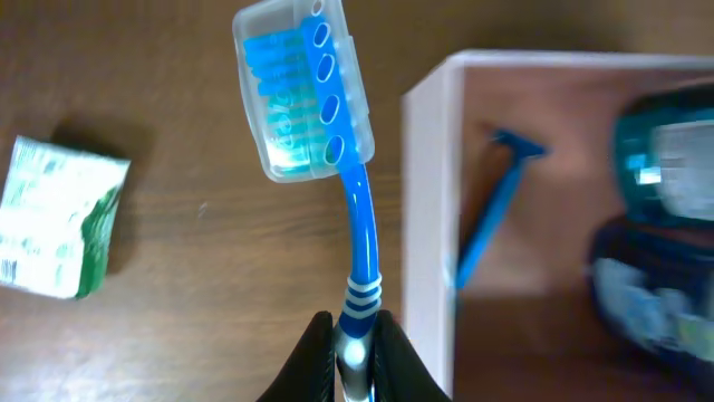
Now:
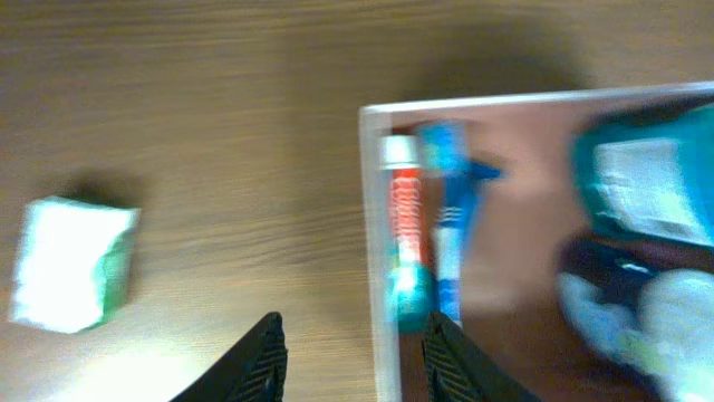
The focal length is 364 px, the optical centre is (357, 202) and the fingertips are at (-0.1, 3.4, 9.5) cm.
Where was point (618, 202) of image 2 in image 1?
[673, 185]
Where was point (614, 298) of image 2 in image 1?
[668, 282]
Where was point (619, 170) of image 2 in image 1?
[676, 149]
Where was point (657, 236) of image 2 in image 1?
[711, 221]
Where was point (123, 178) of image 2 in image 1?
[115, 125]
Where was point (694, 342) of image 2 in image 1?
out of view
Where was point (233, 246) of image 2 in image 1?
[242, 213]
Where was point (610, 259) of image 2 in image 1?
[657, 245]
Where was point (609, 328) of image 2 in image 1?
[655, 314]
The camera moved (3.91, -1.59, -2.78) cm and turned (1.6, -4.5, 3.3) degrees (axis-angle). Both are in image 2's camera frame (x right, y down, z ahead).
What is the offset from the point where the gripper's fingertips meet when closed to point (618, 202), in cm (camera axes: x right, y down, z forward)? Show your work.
Match in image 1: (673, 185)
Lens distortion: small
With the camera's turn undone = (673, 185) rotated by (-1.6, 4.5, -3.3) degrees = (725, 174)
Disparity in x = 725 − 618 = 107 px
Pixels from centre = 725 − 357 = 368 px
Depth = (focal length × move right − pixels from centre × move ahead) ÷ disparity = (364 × 3.91 − 368 × (-2.78)) ÷ 107 = (1423.24 − (-1023.04)) ÷ 107 = 2446.28 ÷ 107 = 22.9 cm
Right of the camera ≈ 16.7 cm
Down from the camera ≈ 0.0 cm
Offset = (right, down, depth) − fingertips = (16.7, 0.0, 22.9) − (-0.1, 3.4, 9.5) = (16.8, -3.4, 13.4) cm
Between the fingers? no
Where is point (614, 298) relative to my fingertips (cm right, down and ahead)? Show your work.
Match in image 1: (668, 282)
Lens distortion: small
With the camera's turn undone = (668, 282) rotated by (-1.6, 4.5, -3.3) degrees = (728, 279)
Disparity in x = 728 − 614 = 114 px
Pixels from centre = 728 − 357 = 371 px
Depth = (focal length × move right − pixels from centre × move ahead) ÷ disparity = (364 × 3.91 − 371 × (-2.78)) ÷ 114 = (1423.24 − (-1031.38)) ÷ 114 = 2454.62 ÷ 114 = 21.5 cm
Right of the camera ≈ 15.4 cm
Down from the camera ≈ 5.8 cm
Offset = (right, down, depth) − fingertips = (15.4, 5.8, 21.5) − (-0.1, 3.4, 9.5) = (15.5, 2.4, 12.0) cm
Between the fingers? no
